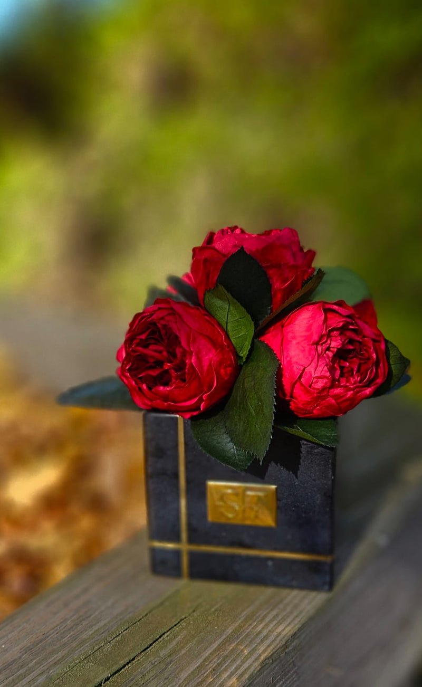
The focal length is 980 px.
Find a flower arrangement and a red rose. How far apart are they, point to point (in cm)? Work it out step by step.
Flower arrangement: pixel (251, 347), depth ≈ 54.2 cm
Red rose: pixel (328, 358), depth ≈ 52.2 cm
Offset in the image plane ≈ 4.1 cm
Depth offset = 54.2 - 52.2 = 2.0 cm
Total distance = sqrt(offset in the image plane^2 + depth offset^2) = sqrt(4.1^2 + 2.0^2) = 4.6 cm
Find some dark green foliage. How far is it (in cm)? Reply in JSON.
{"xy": [242, 413], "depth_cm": 53.3}
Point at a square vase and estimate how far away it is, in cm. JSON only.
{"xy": [239, 511], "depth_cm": 58.6}
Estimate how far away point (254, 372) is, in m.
0.531
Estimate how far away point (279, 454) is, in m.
0.569
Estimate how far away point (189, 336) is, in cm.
51.9
